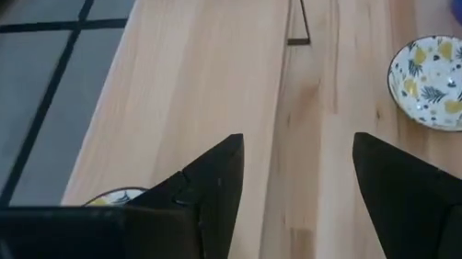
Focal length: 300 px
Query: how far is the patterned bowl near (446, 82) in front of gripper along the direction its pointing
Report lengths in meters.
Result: 0.275 meters.
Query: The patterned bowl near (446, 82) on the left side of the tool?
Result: No.
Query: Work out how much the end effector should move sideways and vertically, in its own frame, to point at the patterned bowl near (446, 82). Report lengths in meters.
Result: Right: 0.214 meters; down: 0.059 meters.
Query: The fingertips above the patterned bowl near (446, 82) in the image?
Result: No.
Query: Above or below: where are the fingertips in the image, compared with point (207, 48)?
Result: Below.
